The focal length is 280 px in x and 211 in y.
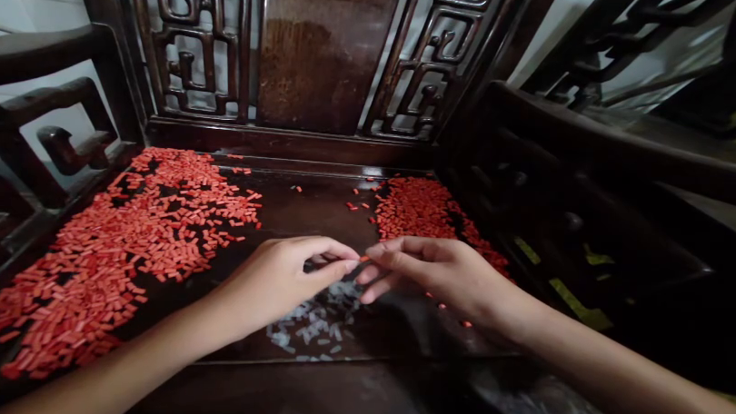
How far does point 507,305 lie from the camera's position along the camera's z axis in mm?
224

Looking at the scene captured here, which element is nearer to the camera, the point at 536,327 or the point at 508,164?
the point at 536,327

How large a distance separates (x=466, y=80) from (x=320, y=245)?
433 millimetres

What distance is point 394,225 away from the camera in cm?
44.7

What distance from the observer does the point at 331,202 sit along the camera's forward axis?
0.456 m

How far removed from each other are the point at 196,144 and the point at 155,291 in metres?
0.337

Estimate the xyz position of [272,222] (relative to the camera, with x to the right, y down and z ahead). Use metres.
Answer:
(-0.135, 0.029, 0.384)

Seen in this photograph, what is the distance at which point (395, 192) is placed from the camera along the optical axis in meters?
0.522

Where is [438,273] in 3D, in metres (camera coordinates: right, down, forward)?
(0.053, 0.071, 0.246)

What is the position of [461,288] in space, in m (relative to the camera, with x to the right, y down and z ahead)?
(0.067, 0.081, 0.234)

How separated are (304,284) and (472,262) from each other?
0.453 ft

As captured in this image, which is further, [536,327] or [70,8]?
[70,8]

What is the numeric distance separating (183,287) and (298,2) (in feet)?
1.559

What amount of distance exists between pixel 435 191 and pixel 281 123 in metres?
0.319

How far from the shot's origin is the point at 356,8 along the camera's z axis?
359 mm

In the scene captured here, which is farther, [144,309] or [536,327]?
[144,309]

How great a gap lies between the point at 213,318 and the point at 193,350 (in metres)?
0.029

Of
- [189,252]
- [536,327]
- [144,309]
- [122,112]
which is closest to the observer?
[536,327]

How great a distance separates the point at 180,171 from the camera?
1.335 feet

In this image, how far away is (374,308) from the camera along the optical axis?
1.076 feet

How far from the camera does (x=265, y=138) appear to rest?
475 millimetres

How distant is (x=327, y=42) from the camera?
1.234ft

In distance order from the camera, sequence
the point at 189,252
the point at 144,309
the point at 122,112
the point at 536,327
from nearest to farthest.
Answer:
the point at 536,327 < the point at 144,309 < the point at 189,252 < the point at 122,112
